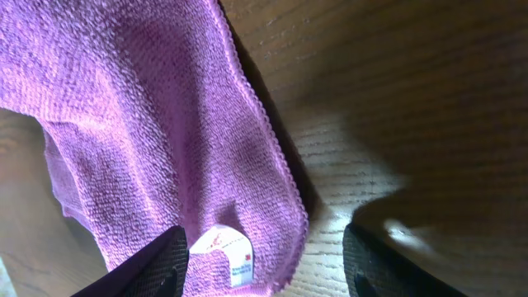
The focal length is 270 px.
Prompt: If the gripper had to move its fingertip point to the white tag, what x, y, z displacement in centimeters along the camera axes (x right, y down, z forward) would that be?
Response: (-1.8, 0.9, 3.2)

